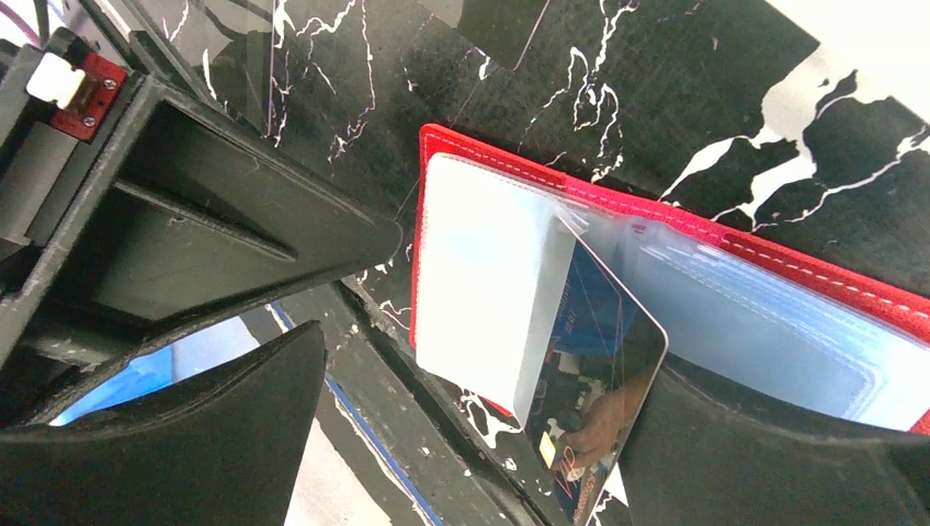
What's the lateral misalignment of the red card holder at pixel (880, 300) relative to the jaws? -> Right by 93 mm
